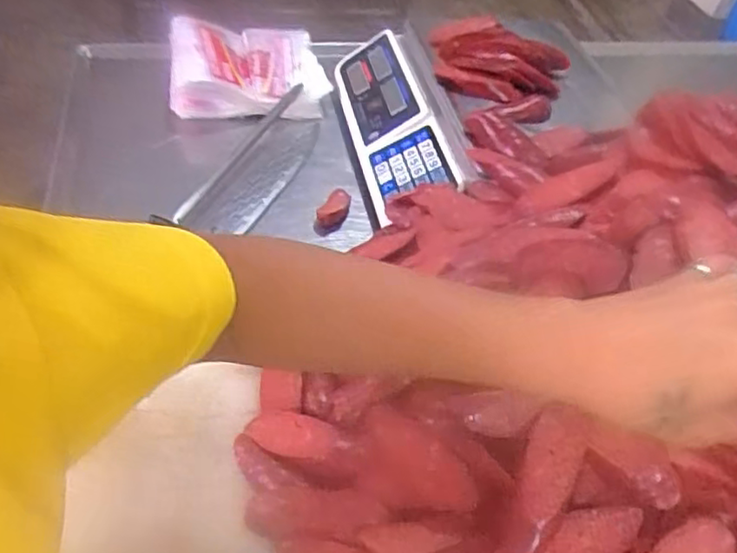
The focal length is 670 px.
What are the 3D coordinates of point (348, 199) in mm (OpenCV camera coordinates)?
(-22, -85, 738)

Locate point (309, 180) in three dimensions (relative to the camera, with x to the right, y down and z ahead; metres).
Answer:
(-0.068, -0.111, 0.765)

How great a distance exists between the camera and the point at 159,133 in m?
0.833

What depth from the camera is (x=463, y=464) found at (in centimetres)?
44.0

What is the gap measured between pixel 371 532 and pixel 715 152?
15.50 inches

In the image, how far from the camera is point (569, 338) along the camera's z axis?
30.2 cm

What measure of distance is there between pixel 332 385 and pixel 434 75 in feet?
1.359

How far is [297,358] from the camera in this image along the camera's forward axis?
355 millimetres

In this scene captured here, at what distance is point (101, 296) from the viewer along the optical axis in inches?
10.36

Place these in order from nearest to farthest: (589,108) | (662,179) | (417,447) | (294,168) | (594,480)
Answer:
(594,480) < (417,447) < (662,179) < (294,168) < (589,108)

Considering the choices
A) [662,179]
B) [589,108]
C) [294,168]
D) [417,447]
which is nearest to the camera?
[417,447]

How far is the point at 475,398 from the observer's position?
0.444 metres

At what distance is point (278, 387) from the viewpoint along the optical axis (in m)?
0.531

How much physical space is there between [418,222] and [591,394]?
0.356m

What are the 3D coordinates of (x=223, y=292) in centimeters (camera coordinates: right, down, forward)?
(-7.0, 0.8, 32.3)

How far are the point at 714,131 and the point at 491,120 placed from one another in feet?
0.680

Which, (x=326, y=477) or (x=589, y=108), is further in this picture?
(x=589, y=108)

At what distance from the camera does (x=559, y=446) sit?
0.422 meters

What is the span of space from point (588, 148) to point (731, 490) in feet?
1.256

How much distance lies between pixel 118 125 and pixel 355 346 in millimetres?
650

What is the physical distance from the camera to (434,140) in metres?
0.727

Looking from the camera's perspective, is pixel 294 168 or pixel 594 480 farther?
pixel 294 168

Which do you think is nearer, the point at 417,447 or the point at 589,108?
the point at 417,447
